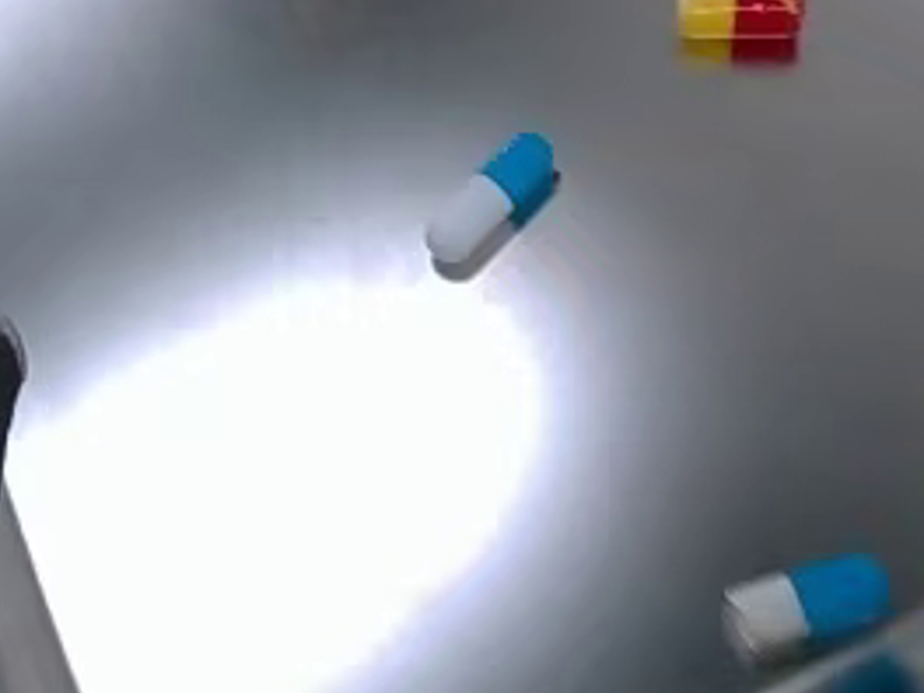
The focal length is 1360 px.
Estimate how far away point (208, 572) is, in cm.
18.1
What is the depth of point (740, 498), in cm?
17.6
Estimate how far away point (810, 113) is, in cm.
20.1
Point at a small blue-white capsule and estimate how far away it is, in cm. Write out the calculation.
Position in the image: (498, 201)
Edges: (432, 257), (551, 149)
Size in pixels = sqrt((551 - 432)^2 + (257 - 149)^2) = 161 px
True size: about 2.4 cm
Depth = focal length * true size / size in pixels = 1360 * 2.4 / 161 = 20.3 cm
